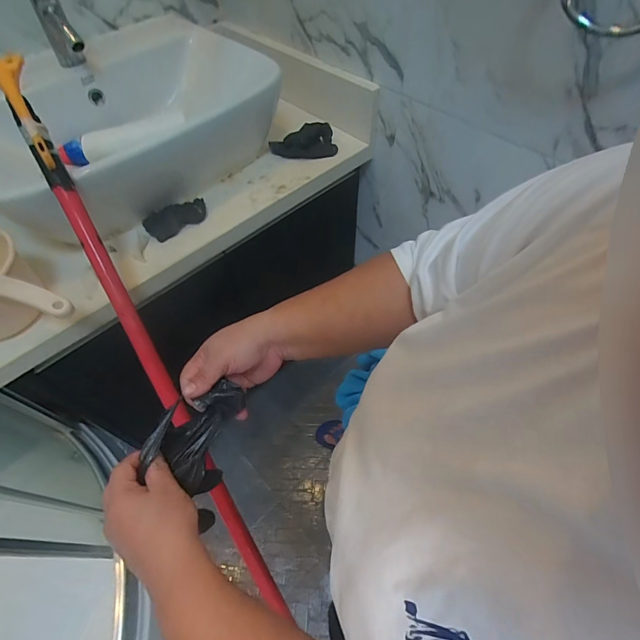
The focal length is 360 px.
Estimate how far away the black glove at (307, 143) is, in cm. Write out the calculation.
Edges: (268, 144), (332, 138)
True span ~ 13.7 cm
Apparent span = sqrt((332 - 268)**2 + (144 - 138)**2) = 64 px
Depth = focal length * true span / apparent span = 360 * 13.7 / 64 = 77.1 cm
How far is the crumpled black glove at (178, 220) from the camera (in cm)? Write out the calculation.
Edges: (146, 232), (205, 202)
True span ~ 12.1 cm
Apparent span = sqrt((205 - 146)**2 + (232 - 202)**2) = 66 px
Depth = focal length * true span / apparent span = 360 * 12.1 / 66 = 66.0 cm
